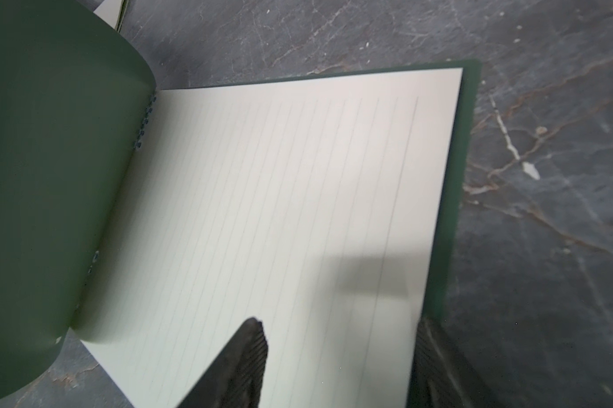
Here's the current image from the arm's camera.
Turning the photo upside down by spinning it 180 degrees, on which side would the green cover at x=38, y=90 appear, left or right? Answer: right
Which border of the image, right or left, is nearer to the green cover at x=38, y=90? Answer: left
